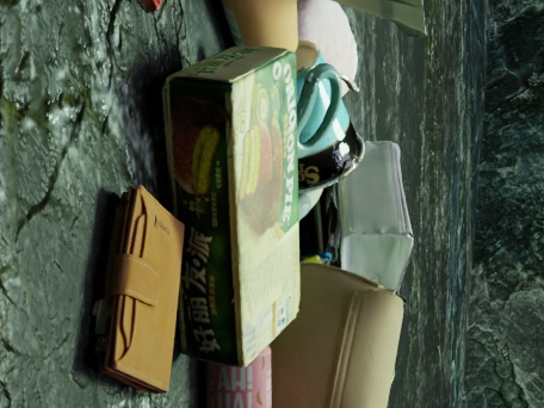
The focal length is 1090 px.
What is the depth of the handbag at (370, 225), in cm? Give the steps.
Endpoints: (377, 141), (386, 289)
Real size ≈ 18.0 cm
Apparent size = √((386 - 377)² + (289 - 141)²) = 148 px
Distance from the camera = focal length · real size / apparent size = 1090 · 18.0 / 148 = 132.6 cm
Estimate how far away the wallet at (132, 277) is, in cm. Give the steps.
Endpoints: (143, 186), (123, 384)
Real size ≈ 14.3 cm
Apparent size = √((143 - 123)² + (384 - 186)²) = 199 px
Distance from the camera = focal length · real size / apparent size = 1090 · 14.3 / 199 = 78.3 cm
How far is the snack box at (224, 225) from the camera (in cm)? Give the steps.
Endpoints: (228, 48), (236, 365)
Real size ≈ 25.6 cm
Apparent size = √((236 - 228)² + (365 - 48)²) = 317 px
Distance from the camera = focal length · real size / apparent size = 1090 · 25.6 / 317 = 88.0 cm
